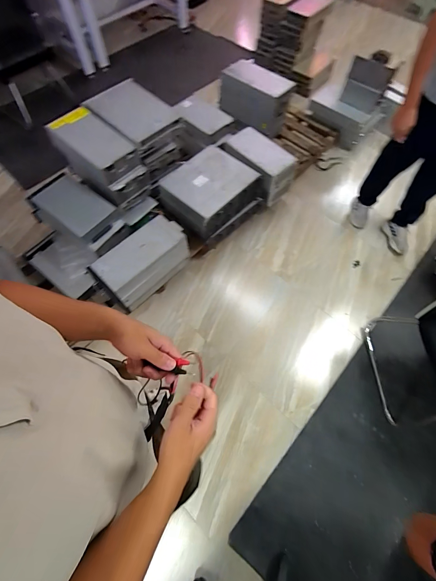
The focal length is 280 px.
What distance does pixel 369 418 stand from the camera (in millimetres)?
1400

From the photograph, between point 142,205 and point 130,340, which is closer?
point 130,340

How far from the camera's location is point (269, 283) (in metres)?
1.782

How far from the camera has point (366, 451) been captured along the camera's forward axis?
1.337 m

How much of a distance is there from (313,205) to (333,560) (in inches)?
76.68

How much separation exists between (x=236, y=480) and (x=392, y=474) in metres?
0.712

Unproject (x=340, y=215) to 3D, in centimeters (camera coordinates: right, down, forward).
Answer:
(85.2, -52.2, 197.5)

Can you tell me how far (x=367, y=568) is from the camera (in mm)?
1145

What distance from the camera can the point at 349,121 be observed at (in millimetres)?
2064

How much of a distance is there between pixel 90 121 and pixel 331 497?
6.835ft

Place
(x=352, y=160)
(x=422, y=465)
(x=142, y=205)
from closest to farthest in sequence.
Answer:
(x=422, y=465) → (x=142, y=205) → (x=352, y=160)

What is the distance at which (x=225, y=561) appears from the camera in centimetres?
115.9

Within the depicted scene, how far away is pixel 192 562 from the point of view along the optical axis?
1.180 metres

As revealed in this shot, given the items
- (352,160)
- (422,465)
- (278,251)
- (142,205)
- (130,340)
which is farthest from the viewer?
(352,160)

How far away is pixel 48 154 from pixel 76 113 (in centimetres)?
76.3

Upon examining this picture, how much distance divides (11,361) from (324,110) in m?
2.563

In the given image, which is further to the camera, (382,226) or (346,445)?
(382,226)

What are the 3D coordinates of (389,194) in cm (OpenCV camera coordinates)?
(106.1, -59.1, 174.9)

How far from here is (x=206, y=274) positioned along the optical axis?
177.8cm

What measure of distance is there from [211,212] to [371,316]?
3.594ft

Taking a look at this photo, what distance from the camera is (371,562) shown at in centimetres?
114.8

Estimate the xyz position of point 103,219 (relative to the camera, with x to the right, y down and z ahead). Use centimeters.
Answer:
(-55.7, -34.4, 138.1)

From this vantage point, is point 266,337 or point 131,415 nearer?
point 131,415
